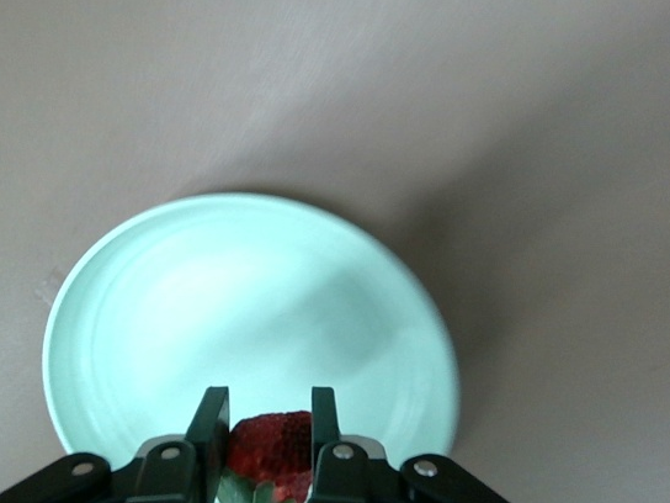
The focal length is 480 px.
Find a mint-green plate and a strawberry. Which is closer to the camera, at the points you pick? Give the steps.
Mint-green plate: pixel (260, 296), depth ≈ 23.2 cm
Strawberry: pixel (267, 476), depth ≈ 14.2 cm
Compare the depths: 14.2 < 23.2
Closer: strawberry
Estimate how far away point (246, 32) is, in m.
0.208
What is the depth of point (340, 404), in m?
0.240
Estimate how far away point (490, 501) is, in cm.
9.8
